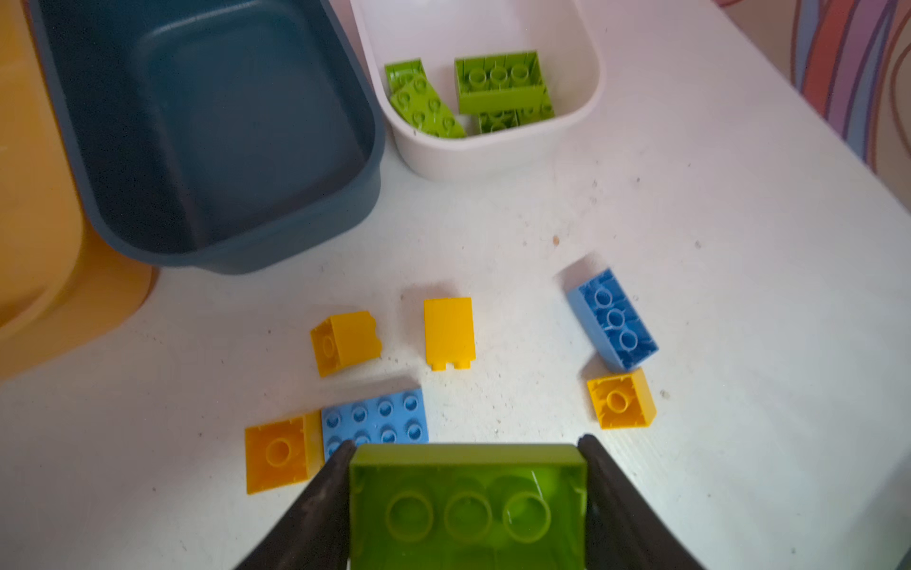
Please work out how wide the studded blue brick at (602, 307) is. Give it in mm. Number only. 37
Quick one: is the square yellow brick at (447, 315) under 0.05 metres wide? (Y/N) Y.
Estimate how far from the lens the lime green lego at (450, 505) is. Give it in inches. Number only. 3.1
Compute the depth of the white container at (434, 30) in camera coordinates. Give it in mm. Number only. 296
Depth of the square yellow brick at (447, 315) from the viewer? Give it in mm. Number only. 208
